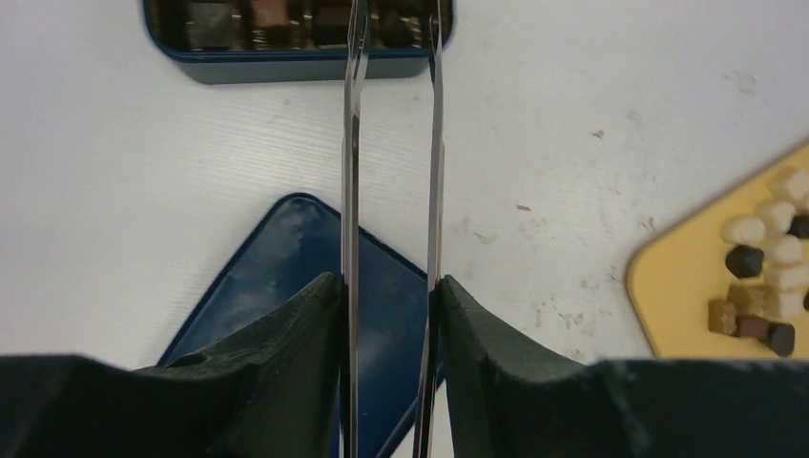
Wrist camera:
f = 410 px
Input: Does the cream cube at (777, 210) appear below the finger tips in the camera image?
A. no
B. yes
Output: A. no
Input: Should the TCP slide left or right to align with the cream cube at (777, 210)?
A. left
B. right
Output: B. right
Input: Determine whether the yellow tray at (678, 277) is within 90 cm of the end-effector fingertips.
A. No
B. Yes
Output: B. Yes
